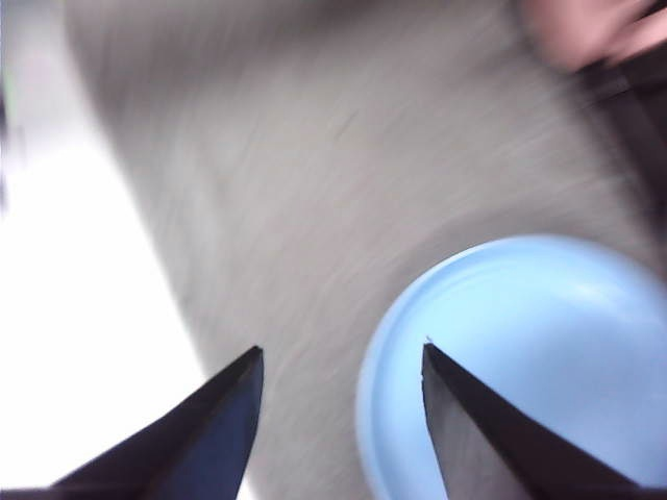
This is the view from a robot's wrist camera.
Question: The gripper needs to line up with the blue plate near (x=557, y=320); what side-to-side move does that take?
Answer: right 5.1 in

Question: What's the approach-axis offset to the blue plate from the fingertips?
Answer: 5.8 in

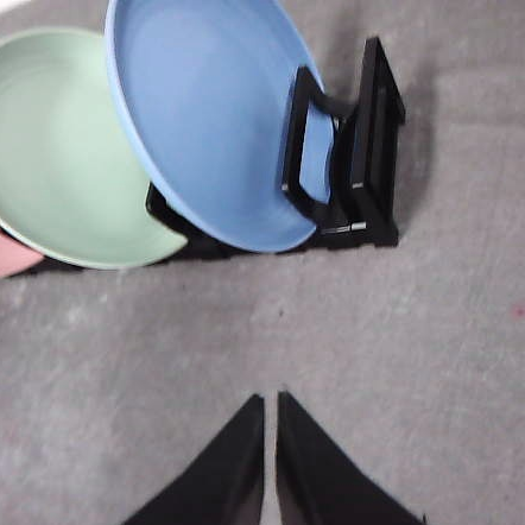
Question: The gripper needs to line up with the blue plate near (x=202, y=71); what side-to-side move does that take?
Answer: left 1.7 in

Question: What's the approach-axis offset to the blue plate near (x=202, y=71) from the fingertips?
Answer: 10.5 in

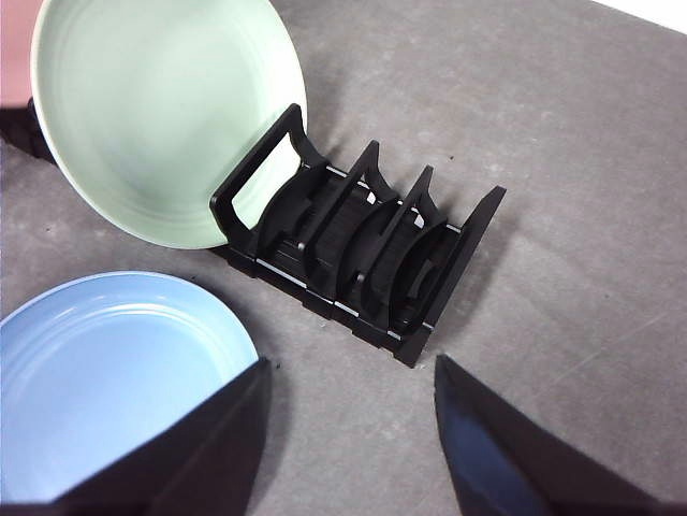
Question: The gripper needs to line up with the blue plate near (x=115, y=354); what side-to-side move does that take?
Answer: left 6.4 in

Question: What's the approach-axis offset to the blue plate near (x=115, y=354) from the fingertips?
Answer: 7.2 in

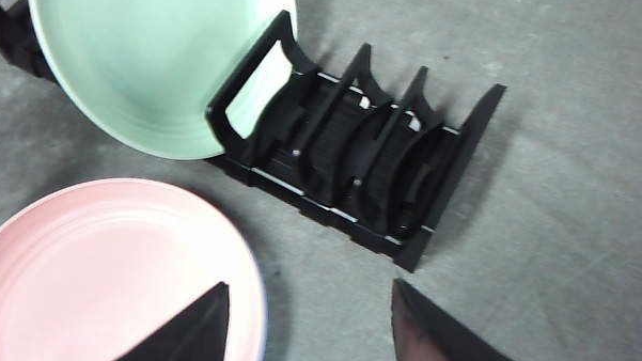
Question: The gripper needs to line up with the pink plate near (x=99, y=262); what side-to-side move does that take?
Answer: left 5.9 in

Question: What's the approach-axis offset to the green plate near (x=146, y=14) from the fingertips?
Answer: 9.8 in

